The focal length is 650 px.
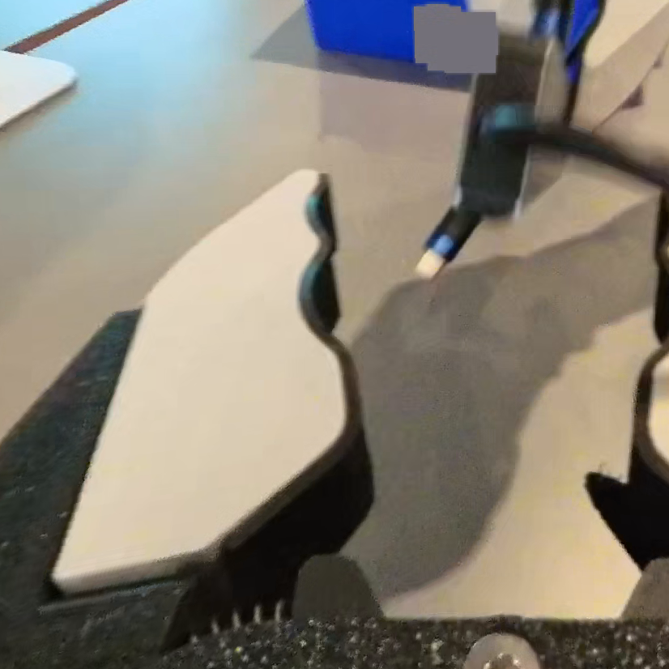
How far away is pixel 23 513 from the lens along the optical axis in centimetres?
7.7

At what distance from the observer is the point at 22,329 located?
356 mm

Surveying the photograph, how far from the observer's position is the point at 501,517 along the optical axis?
26.1 cm

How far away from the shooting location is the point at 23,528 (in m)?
0.076

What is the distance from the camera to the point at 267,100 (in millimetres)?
488

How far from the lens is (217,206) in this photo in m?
0.407

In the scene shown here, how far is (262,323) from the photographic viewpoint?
92mm
